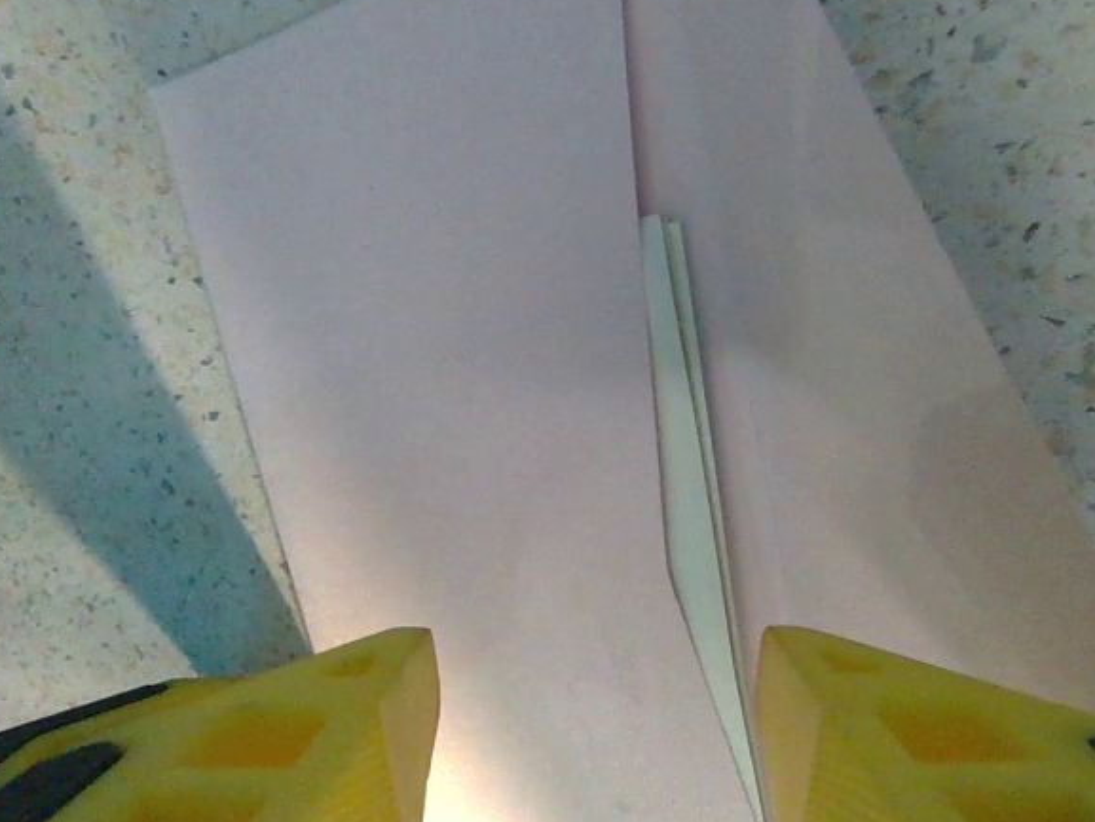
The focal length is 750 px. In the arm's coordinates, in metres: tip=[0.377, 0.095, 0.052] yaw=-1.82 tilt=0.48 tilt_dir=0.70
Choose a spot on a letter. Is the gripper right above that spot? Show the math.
Letter: at (684, 477)
Spot straight below the gripper: (687, 544)
Offset right in the picture ≈ -0.001 m
Offset up in the picture ≈ 0.012 m
Picture right, in the arm's axes = (cos(yaw), sin(yaw)) = (cos(-1.82), sin(-1.82)) = (-0.247, -0.969)
Picture up, in the arm's axes = (-sin(yaw), cos(yaw)) = (0.969, -0.247)
Move = offset right × picture right + offset up × picture up = -0.001 × (-0.247, -0.969) + 0.012 × (0.969, -0.247) = (0.012, -0.002) m
Target = tip + move = (0.377, 0.095) + (0.012, -0.002) = (0.389, 0.093) m
Length of the move = √(0.012² + (-0.002)²) = 0.012 m
Lined up (within 0.02 m)? 0.012 < 0.02, so yes
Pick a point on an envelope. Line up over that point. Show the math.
Envelope: at (412, 306)
Spot straight below the gripper: (687, 544)
Offset right in the picture ≈ -0.055 m
Offset up in the picture ≈ 0.041 m
Picture right, in the arm's axes = (cos(yaw), sin(yaw)) = (cos(-1.82), sin(-1.82)) = (-0.247, -0.969)
Picture up, in the arm's axes = (-sin(yaw), cos(yaw)) = (0.969, -0.247)
Move = offset right × picture right + offset up × picture up = -0.055 × (-0.247, -0.969) + 0.041 × (0.969, -0.247) = (0.053, 0.043) m
Target = tip + move = (0.377, 0.095) + (0.053, 0.043) = (0.430, 0.138) m
Length of the move = √(0.053² + 0.043²) = 0.068 m
Lined up to begin with (within 0.02 m)? 0.068 ≥ 0.02, so no
